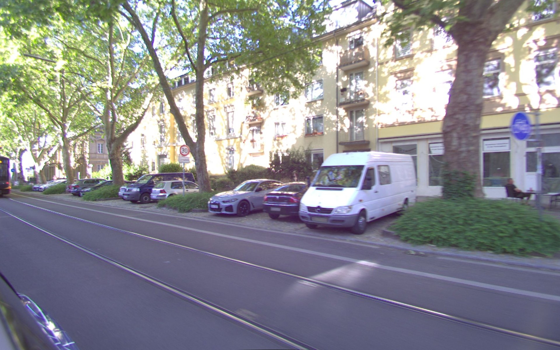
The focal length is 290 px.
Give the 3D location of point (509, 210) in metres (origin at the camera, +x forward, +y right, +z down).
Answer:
(6.68, 5.37, 0.81)

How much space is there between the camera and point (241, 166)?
2947 cm

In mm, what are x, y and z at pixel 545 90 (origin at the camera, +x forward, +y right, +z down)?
(15004, 13938, -4174)

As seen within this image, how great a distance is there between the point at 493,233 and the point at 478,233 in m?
0.28

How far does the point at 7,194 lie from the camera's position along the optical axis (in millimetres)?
24146

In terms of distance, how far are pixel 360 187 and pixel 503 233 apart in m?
3.38

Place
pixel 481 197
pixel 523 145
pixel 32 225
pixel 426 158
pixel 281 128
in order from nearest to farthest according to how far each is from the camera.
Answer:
pixel 481 197, pixel 32 225, pixel 523 145, pixel 426 158, pixel 281 128

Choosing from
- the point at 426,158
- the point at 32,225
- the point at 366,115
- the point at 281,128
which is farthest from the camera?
the point at 281,128

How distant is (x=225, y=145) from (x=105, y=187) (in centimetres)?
1209

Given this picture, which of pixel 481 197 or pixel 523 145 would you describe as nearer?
pixel 481 197

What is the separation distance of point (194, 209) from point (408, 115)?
586 inches

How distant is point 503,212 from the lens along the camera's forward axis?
6792 millimetres

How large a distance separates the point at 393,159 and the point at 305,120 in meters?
14.8

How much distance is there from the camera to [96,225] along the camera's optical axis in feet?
32.3

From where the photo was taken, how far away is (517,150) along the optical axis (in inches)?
620

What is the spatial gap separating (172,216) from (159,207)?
8.24 ft

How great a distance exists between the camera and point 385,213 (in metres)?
9.71

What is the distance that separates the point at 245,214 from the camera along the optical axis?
1228 cm

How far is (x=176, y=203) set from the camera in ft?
47.7

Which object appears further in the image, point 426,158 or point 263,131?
point 263,131

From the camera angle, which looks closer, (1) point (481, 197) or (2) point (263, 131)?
(1) point (481, 197)

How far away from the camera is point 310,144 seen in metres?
24.3

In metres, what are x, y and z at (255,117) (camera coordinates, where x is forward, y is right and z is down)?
(27.44, -1.85, -5.16)
